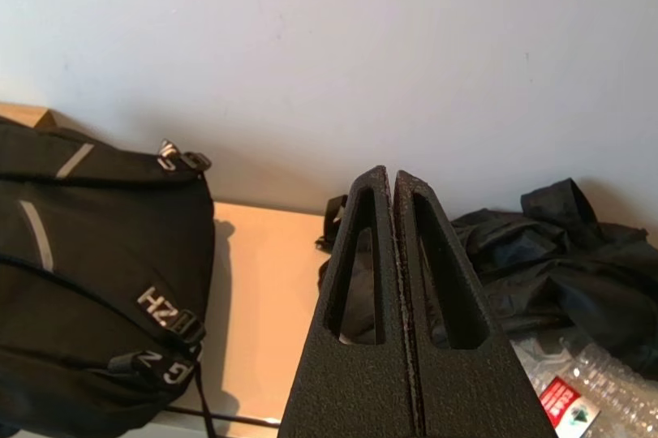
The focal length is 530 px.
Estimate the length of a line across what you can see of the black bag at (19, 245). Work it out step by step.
Real span: about 31.0 cm
Edge pixels: (14, 432), (23, 126)
Span in the image = sqrt((23 - 14)^2 + (432 - 126)^2) = 306 px
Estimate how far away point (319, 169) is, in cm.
75.8
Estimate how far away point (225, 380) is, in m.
0.627
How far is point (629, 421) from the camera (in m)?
0.612
